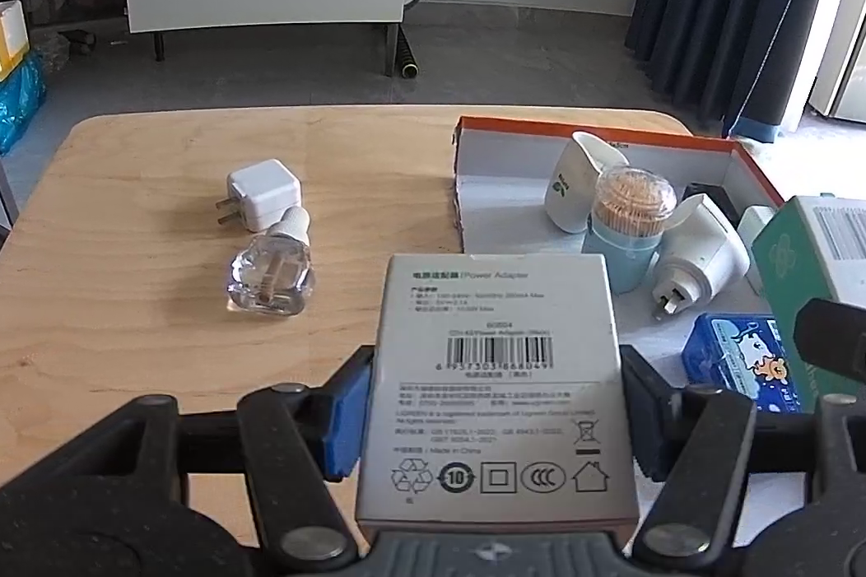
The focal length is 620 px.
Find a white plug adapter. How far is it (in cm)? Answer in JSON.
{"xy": [695, 259], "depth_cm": 34.1}
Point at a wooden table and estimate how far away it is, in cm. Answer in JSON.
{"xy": [114, 317], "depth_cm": 29.3}
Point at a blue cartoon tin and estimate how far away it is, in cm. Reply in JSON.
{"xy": [744, 362], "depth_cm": 29.1}
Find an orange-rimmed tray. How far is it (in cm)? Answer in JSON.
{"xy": [493, 185], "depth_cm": 43.9}
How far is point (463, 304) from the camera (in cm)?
14.3
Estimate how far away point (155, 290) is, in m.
0.32
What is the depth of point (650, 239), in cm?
34.0
